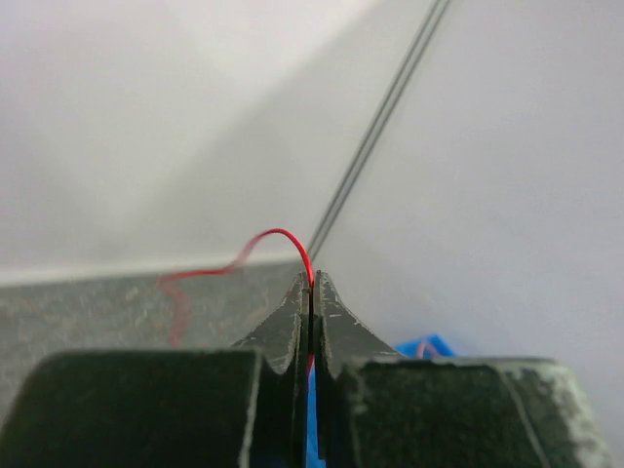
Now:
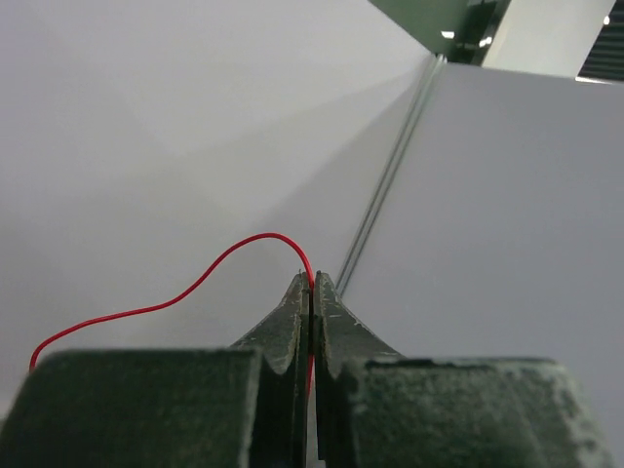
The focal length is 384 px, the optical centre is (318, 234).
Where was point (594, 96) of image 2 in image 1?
out of view
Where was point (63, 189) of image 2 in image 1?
[24, 26]
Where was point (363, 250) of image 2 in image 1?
[377, 141]
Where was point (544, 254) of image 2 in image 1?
[586, 152]
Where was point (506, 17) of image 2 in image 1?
out of view
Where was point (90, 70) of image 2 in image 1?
out of view
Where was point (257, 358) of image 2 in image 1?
on the gripper
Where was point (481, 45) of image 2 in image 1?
out of view
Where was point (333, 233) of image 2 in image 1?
[347, 119]
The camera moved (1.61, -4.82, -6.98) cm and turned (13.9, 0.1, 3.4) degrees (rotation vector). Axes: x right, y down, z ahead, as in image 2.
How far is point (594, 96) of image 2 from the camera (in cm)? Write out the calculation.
Same point in image 1: out of view, so can't triangulate
Estimated depth: about 72.9 cm
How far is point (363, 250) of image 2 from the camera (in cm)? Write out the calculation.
Same point in image 1: (377, 141)
Lens distortion: small
Corrected for the turn = (377, 141) rotated by (-13.9, -0.1, -3.4) degrees = (372, 233)
Disparity in y = 233 - 250 = -17 px
Pixels from centre = 233 - 234 = -1 px
Depth = (focal length * move down - pixels from centre * move ahead) / disparity = (384 * (-4.82) - (-1) * (-6.98)) / (-17) = (-1850.88 - 6.98) / (-17) = -1857.86 / (-17) = 109.3 cm
